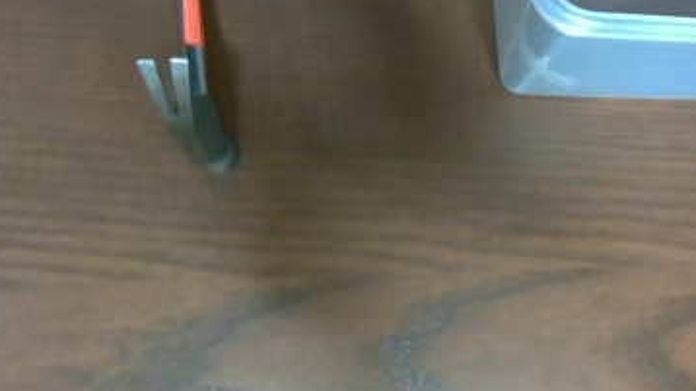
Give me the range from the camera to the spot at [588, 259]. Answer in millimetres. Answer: Approximately 269 millimetres.
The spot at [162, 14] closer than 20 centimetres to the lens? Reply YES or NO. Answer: NO
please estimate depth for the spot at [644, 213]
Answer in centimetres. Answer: About 27.2 centimetres.
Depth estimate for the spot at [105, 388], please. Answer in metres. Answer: Looks like 0.266 metres.
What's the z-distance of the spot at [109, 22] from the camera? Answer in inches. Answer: 11.6 inches from the camera.
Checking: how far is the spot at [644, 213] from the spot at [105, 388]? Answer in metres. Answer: I get 0.242 metres.
